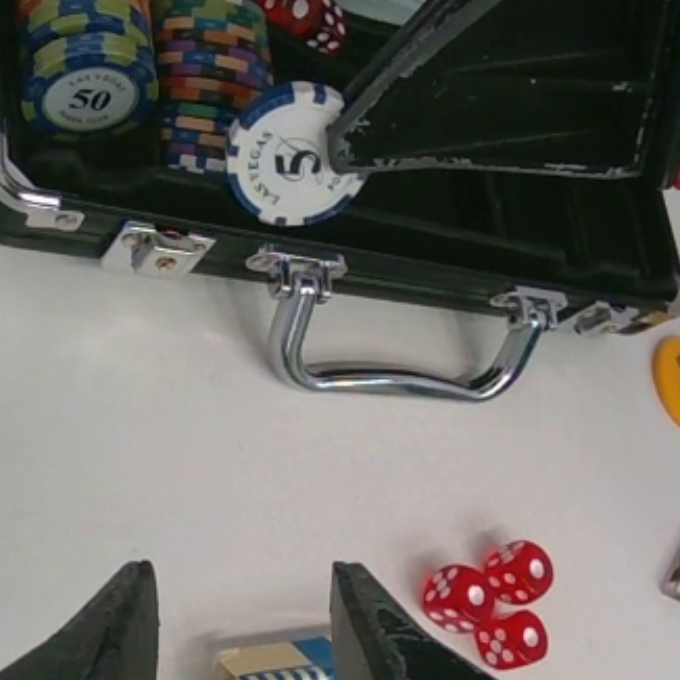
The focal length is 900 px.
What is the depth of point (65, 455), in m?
0.255
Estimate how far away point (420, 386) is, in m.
0.323
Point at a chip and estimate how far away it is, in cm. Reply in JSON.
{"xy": [288, 184], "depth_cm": 25.2}
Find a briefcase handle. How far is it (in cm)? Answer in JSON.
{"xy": [301, 274], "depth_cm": 27.6}
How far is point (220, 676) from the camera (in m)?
0.255
